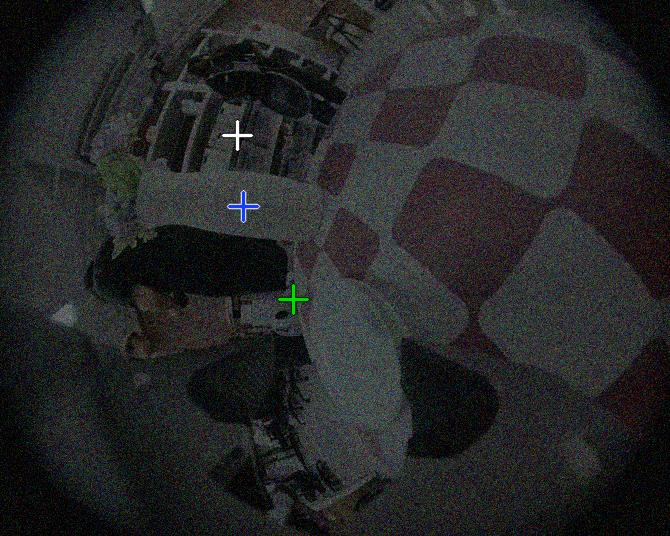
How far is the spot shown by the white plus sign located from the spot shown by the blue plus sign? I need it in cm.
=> 181.2 centimeters
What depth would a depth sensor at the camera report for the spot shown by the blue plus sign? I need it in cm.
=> 16.6 centimeters
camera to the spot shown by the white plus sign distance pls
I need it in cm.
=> 117.9 centimeters
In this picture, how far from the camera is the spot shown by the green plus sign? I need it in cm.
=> 121.4 centimeters
